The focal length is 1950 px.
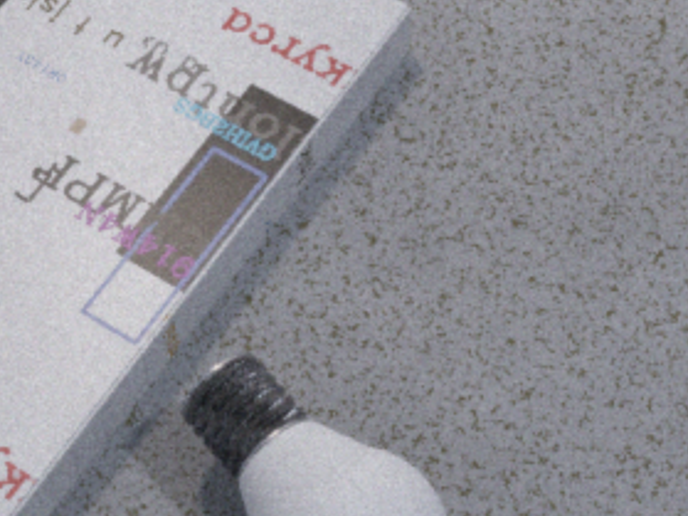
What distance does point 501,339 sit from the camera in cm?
54.7

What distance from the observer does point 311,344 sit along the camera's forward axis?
54.6 centimetres

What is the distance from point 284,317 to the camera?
0.550 m

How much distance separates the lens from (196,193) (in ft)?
1.790

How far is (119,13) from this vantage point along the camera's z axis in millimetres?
577

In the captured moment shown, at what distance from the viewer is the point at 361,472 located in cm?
47.6

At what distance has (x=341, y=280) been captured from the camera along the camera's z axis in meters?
0.556

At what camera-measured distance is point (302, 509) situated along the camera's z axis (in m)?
0.473
